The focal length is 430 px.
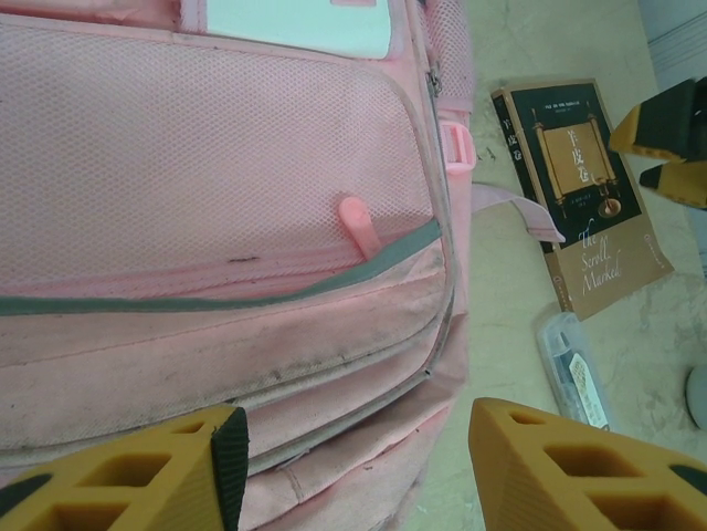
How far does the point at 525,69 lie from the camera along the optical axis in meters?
0.403

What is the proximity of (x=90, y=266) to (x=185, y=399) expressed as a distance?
5.5 cm

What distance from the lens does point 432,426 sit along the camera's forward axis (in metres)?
0.212

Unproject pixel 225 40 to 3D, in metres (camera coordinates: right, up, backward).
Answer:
(-0.053, 0.096, -0.185)

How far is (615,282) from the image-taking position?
1.320 ft

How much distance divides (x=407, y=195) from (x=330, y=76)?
0.226 ft

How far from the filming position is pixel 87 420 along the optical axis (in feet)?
0.433

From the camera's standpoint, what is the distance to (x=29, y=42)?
0.480ft

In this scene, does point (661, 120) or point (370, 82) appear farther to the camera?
point (661, 120)

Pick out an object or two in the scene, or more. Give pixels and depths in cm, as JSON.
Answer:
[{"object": "table", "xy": [519, 44], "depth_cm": 40.6}]

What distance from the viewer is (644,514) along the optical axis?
60mm

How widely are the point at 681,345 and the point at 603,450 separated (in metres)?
0.528

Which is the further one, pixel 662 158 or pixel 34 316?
pixel 662 158

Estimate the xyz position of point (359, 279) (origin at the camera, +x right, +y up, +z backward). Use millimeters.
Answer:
(5, -7, -188)

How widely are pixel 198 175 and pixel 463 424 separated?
0.234 m

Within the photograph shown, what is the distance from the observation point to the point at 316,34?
0.212 metres

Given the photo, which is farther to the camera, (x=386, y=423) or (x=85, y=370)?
(x=386, y=423)

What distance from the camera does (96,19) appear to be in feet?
0.539
